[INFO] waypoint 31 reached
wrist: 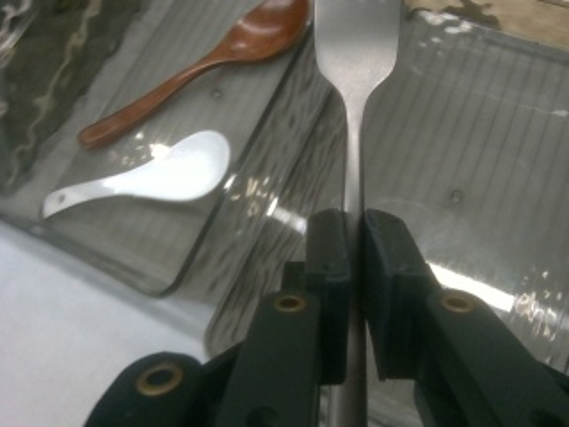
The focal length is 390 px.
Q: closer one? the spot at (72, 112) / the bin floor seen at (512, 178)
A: The bin floor seen at (512, 178).
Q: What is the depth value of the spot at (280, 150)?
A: That's 186 millimeters.
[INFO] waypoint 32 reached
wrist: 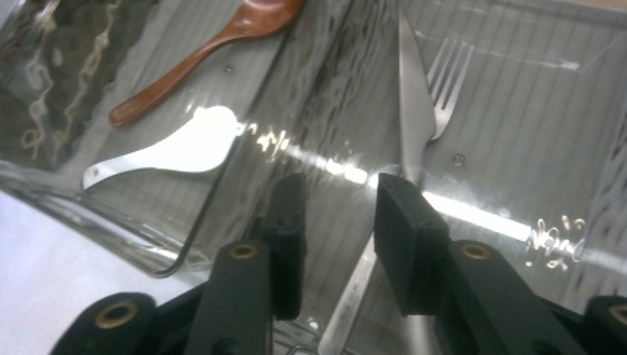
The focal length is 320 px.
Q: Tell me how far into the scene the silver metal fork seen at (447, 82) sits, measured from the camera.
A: About 208 millimeters from the camera.
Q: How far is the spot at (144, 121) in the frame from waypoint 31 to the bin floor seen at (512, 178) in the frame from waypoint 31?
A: About 247 millimeters, straight-line.
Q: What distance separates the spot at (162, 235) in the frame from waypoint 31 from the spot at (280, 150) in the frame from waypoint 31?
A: Close to 110 millimeters.
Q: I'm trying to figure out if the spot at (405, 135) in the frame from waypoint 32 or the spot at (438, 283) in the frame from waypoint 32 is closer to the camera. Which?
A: The spot at (438, 283) in the frame from waypoint 32 is nearer.
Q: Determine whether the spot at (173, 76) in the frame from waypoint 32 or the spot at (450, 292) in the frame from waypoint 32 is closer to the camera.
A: The nearer one is the spot at (450, 292) in the frame from waypoint 32.
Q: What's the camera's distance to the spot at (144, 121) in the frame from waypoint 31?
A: I'd estimate 281 millimeters.
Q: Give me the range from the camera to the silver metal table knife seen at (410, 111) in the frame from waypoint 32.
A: Its depth is about 207 millimeters.
